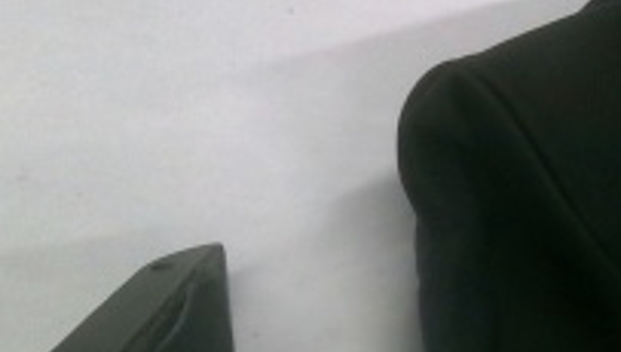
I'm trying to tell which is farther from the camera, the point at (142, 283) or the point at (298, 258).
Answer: point at (298, 258)
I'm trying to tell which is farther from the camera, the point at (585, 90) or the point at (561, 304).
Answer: point at (585, 90)
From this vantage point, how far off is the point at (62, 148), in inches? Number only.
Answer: 4.4
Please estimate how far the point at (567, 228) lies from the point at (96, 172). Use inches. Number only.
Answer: 2.9
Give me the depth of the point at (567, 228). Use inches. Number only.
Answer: 3.9
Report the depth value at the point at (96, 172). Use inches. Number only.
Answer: 4.4
